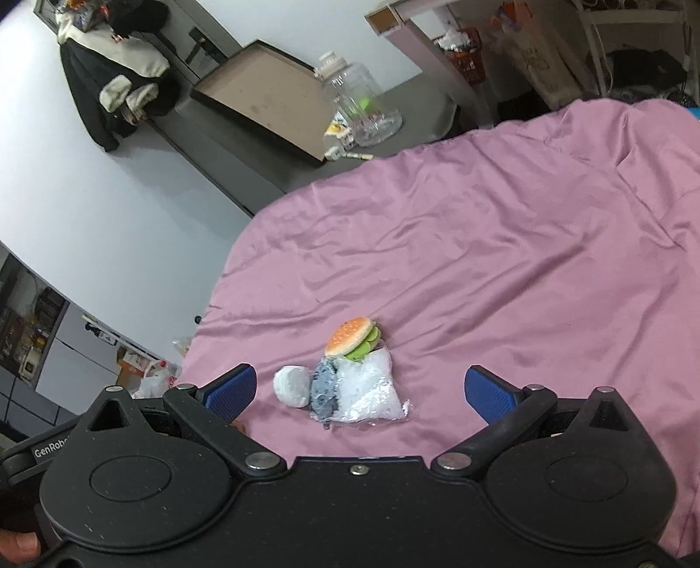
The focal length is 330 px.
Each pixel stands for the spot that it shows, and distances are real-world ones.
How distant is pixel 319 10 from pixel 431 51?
21.43 inches

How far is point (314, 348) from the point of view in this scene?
37.0 centimetres

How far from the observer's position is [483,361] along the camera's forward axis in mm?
243

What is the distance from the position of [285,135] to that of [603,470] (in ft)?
2.700

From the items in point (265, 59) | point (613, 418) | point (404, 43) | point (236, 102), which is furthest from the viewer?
point (265, 59)

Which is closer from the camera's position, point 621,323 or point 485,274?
point 621,323

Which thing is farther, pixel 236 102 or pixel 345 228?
pixel 236 102

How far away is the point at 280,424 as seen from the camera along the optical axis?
0.333 metres

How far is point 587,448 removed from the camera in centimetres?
5.1

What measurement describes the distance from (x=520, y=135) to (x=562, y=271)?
202mm

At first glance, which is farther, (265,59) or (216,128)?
(265,59)

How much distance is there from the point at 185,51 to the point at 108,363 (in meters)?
2.216

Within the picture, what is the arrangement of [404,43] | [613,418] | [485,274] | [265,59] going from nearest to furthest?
[613,418]
[485,274]
[404,43]
[265,59]

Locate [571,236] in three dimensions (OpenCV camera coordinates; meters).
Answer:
(0.190, -0.046, 0.247)

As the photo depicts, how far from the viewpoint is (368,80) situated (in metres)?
0.557

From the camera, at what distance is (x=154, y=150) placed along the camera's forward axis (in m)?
1.267

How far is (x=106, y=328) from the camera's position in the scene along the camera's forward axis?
3.981 feet

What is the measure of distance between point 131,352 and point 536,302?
200.2 cm

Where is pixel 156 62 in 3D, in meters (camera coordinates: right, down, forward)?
(-0.747, -0.831, 0.810)

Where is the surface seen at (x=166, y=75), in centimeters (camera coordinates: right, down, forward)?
(-73.9, -81.4, 89.1)

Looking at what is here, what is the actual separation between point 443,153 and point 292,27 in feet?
2.441

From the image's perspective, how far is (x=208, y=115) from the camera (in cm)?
66.0

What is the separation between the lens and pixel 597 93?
47.4cm
